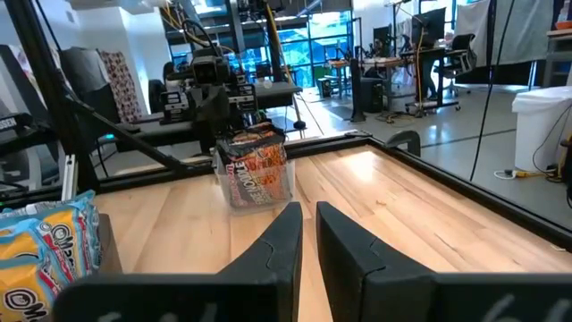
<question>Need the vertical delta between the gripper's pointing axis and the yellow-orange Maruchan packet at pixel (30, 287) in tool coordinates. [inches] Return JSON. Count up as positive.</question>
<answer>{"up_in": -5.2}</answer>
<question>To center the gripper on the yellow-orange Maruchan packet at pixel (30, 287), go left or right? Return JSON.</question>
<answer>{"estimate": "left"}</answer>
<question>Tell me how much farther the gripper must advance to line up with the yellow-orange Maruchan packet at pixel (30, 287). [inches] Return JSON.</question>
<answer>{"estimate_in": 3.8}</answer>
